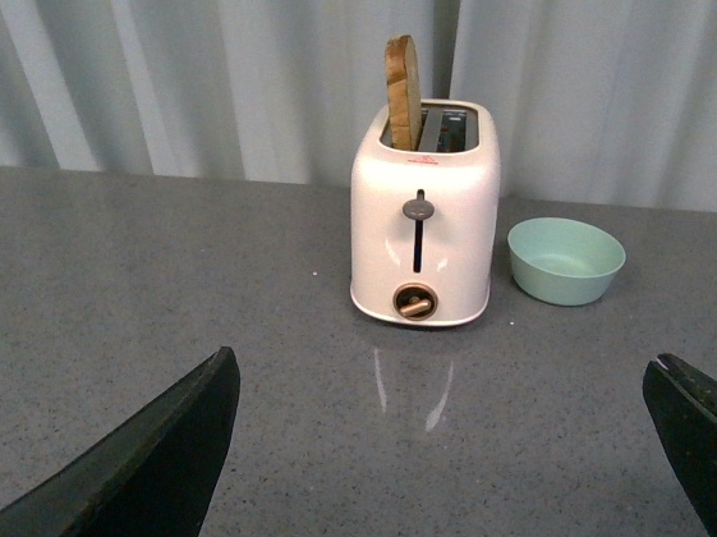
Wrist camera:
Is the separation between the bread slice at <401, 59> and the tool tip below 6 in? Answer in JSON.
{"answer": false}
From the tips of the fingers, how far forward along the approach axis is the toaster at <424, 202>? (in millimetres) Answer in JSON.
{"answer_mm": 278}
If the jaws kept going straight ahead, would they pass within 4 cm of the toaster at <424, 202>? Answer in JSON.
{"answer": false}
